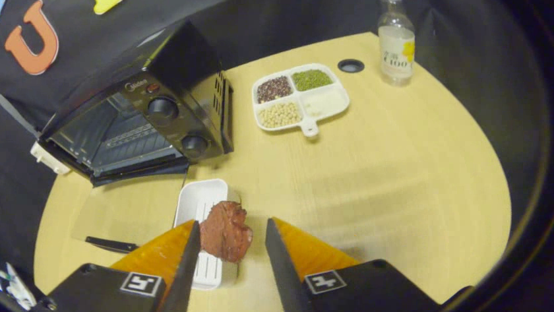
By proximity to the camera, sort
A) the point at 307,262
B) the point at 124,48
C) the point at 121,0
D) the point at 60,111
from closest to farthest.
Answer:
the point at 307,262 → the point at 60,111 → the point at 121,0 → the point at 124,48

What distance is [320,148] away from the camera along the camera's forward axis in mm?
295

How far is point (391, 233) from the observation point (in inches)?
7.84

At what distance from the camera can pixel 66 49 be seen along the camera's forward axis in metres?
0.328

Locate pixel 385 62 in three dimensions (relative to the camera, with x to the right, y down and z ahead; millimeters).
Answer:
(201, -176, 300)

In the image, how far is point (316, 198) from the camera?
252mm

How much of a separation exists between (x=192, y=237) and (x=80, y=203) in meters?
0.497

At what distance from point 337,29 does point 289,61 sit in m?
0.245

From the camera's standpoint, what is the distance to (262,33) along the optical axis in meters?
0.498

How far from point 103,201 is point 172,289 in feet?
1.390

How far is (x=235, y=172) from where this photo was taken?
1.010 feet

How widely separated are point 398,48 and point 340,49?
0.695 ft

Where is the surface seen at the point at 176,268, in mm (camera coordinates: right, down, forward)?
(-44, 64, 79)

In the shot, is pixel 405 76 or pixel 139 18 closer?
pixel 405 76

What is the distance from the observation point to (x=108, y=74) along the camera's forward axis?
0.721ft

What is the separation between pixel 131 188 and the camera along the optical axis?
1.099ft

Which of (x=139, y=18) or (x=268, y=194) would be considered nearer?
(x=268, y=194)

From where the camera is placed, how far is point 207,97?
0.282 m

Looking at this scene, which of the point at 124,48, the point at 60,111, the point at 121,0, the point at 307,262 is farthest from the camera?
the point at 124,48

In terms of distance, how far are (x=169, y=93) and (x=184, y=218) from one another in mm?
173

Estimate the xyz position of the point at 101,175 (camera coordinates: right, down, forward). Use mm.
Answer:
(-357, 58, 329)

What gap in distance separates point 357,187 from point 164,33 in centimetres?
39.3

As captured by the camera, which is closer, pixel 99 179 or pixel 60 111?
pixel 60 111
